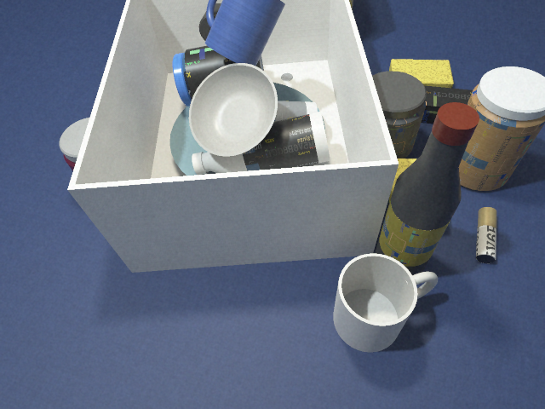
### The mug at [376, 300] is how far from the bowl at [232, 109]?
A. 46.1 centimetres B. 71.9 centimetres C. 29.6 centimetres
C

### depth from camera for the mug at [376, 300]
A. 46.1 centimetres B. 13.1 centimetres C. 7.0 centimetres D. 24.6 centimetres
A

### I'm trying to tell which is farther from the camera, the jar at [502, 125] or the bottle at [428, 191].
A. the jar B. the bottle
A

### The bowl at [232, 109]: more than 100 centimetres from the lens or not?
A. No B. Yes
A

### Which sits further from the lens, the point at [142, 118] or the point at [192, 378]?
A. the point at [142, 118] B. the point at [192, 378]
A

